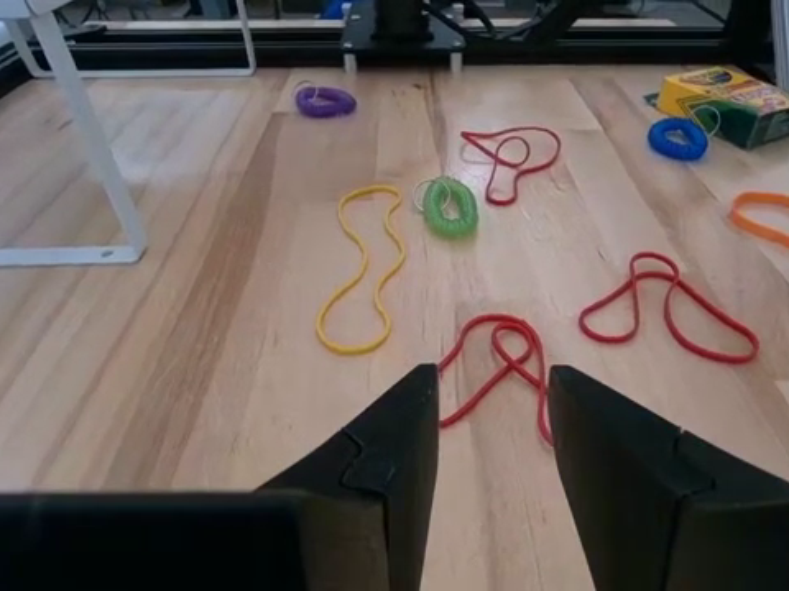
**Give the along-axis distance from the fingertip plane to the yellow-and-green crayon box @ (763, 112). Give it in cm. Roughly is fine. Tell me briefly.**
The yellow-and-green crayon box @ (763, 112): 33 centimeters.

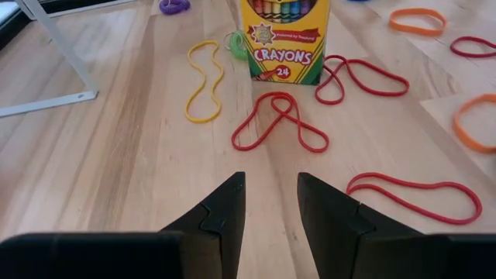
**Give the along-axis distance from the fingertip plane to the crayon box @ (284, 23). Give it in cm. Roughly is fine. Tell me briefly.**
The crayon box @ (284, 23): 14 centimeters.

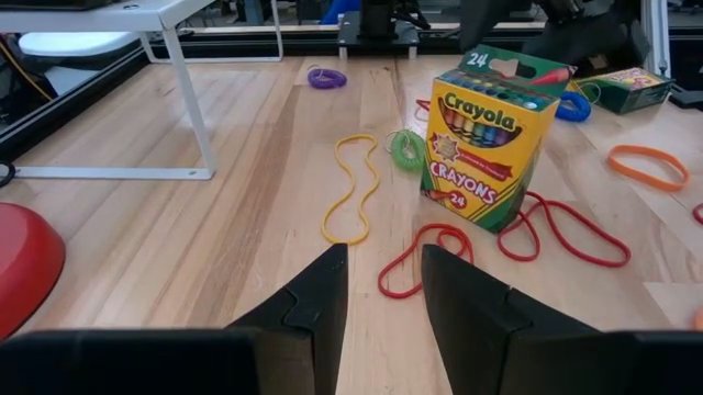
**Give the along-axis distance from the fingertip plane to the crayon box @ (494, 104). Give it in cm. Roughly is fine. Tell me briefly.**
The crayon box @ (494, 104): 12 centimeters.

